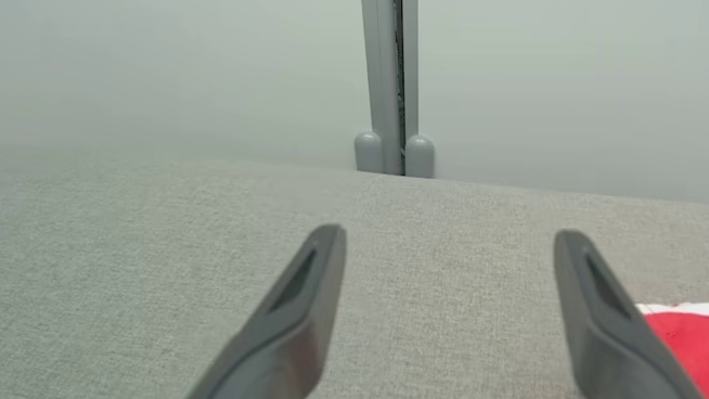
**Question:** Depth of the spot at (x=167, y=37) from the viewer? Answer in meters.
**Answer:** 0.738 meters.

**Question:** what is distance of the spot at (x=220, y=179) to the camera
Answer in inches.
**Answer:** 17.7 inches.

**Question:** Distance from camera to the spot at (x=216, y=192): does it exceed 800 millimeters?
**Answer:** Nope.

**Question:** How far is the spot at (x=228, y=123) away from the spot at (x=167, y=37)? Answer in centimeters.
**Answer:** 12.9 centimeters.

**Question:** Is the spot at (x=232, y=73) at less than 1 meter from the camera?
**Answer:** Yep.

